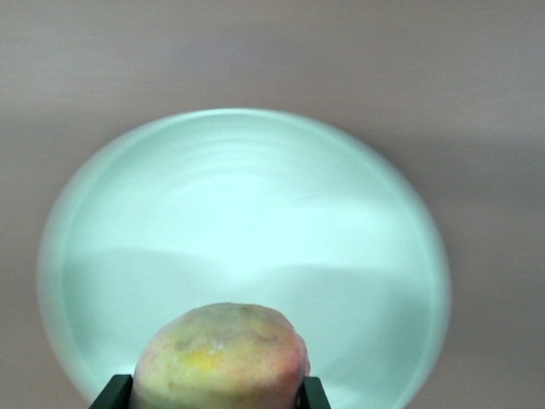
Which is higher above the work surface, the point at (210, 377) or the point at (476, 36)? The point at (210, 377) is higher.
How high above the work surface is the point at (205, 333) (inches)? Its height is 4.4 in.
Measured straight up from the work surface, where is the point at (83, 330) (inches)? It's 0.7 in up.
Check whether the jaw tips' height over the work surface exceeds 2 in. yes
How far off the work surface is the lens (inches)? It's 9.0 in up.
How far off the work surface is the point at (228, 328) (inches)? It's 4.3 in up.
